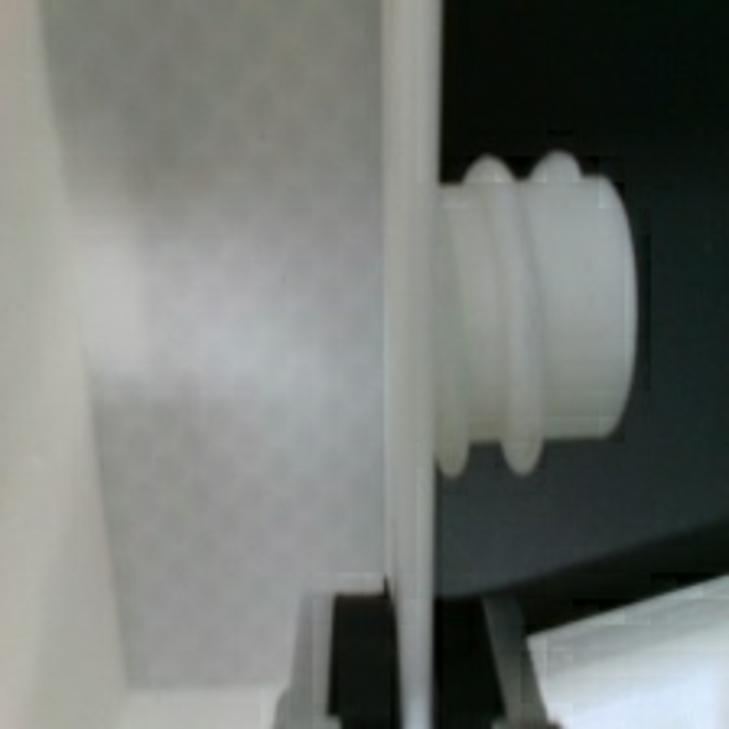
Please give distance of the spot at (486, 460) from the spot at (678, 460). Give it in cm. Tell me briefly.
Answer:
Estimated: 4.1 centimetres.
In this picture, how far from the camera is the spot at (691, 248)? Give it in cm. Answer in a sentence.
Answer:
It's roughly 10.3 centimetres from the lens.
The spot at (694, 288) and the spot at (593, 522): distance? Give it in cm. Answer in a sentence.
Answer:
I'd say 3.4 centimetres.
